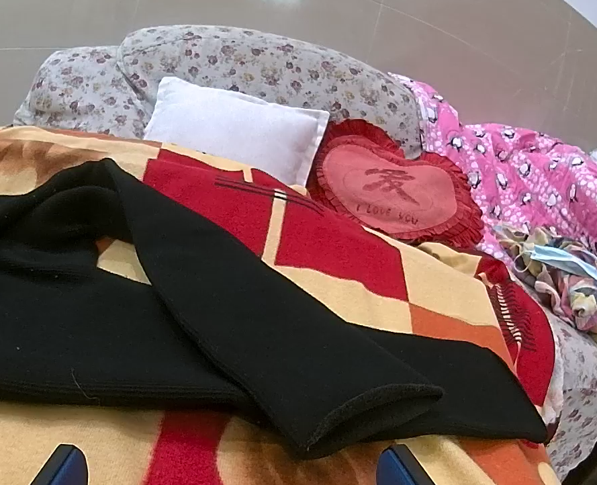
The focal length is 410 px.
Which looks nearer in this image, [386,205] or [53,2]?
[386,205]

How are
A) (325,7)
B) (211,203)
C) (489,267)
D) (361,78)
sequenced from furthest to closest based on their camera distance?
(325,7), (361,78), (489,267), (211,203)

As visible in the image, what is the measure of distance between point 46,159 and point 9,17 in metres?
1.349

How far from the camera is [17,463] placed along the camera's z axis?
0.113m

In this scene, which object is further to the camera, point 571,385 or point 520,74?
point 520,74

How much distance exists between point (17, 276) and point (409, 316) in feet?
0.954

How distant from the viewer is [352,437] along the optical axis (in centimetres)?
16.8

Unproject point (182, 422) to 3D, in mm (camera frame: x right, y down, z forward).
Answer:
(-52, 81, 170)

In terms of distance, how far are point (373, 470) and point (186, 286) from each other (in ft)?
0.499

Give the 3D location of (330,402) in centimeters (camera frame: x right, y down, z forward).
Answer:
(1.6, 6.9, 17.2)

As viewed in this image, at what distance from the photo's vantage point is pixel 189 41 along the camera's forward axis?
997mm

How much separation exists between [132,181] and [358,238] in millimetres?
204

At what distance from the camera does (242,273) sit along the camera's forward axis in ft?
0.907

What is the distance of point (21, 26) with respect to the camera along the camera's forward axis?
113.6 centimetres

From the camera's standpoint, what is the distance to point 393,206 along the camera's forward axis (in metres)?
0.895

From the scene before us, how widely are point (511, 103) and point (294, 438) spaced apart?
1.682 metres

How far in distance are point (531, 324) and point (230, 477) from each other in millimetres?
544

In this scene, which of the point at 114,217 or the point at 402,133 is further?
the point at 402,133

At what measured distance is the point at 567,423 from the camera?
0.569 meters

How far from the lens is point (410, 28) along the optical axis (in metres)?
1.332

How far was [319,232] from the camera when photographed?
37.1cm

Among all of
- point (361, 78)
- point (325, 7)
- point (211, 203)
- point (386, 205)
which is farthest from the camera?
point (325, 7)

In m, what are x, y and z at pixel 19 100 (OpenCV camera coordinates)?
(-0.962, -0.588, 1.211)
